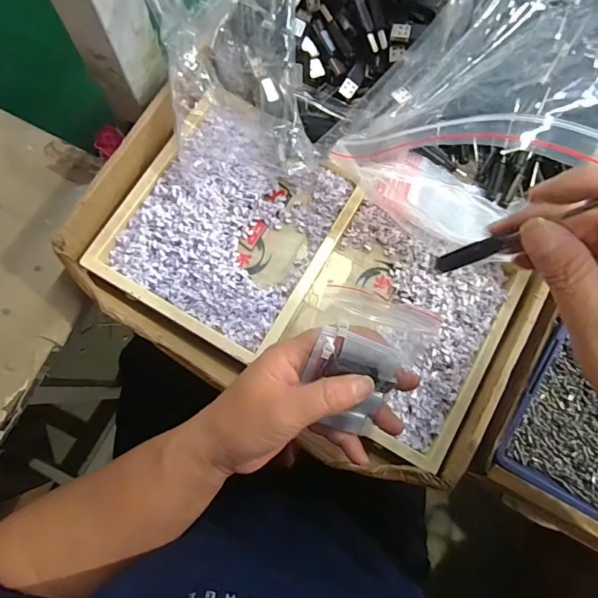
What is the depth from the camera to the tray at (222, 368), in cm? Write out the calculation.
Edges: (85, 195), (498, 403)
Actual span parallel to the image plane ≈ 38.8 cm
Span in pixels = sqrt((498 - 85)^2 + (403 - 195)^2) = 462 px
Focal length ≈ 420 px
Distance = focal length * actual span / span in pixels = 420 * 38.8 / 462 = 35.3 cm
